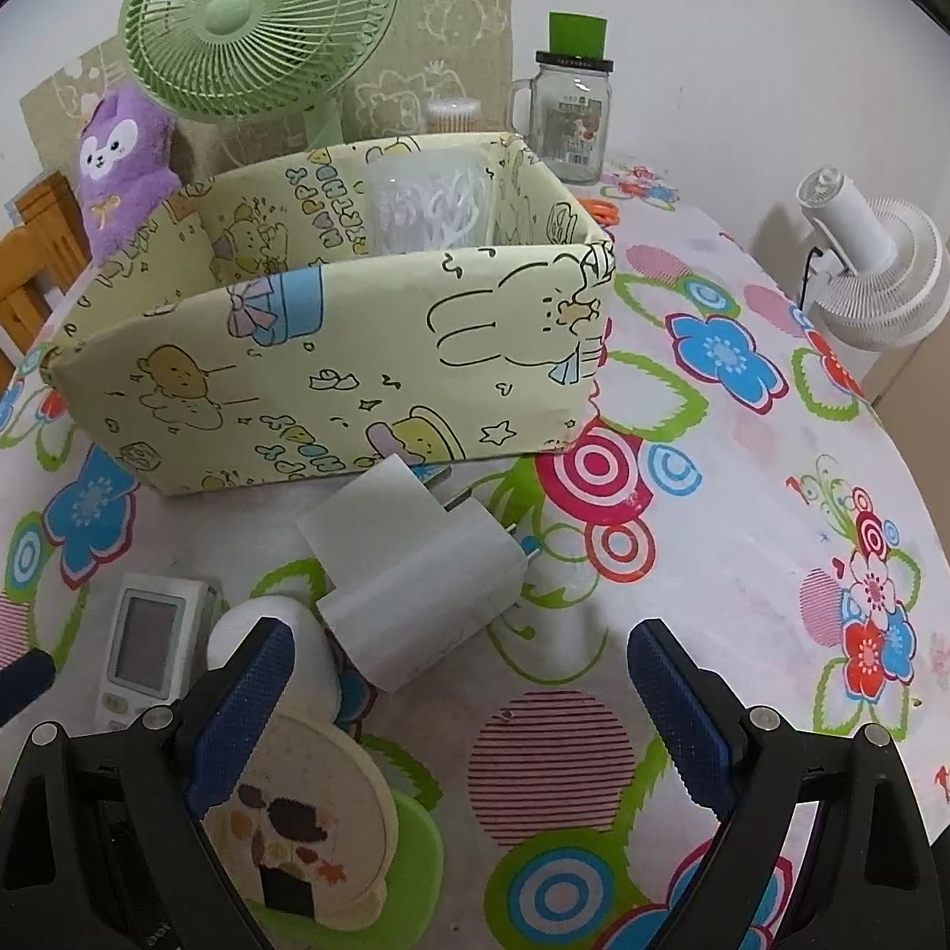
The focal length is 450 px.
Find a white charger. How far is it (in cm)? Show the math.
Position in the image: (420, 575)
Endpoints: (324, 621), (483, 507)
Apparent size = sqrt((483 - 324)**2 + (621 - 507)**2) = 196 px
True size ~ 5.5 cm
Distance from the camera = focal length * true size / apparent size = 450 * 5.5 / 196 = 12.6 cm
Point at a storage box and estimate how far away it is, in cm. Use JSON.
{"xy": [245, 344], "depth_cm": 11.3}
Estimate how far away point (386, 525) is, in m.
0.151
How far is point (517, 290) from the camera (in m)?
0.113
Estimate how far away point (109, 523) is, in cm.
18.1
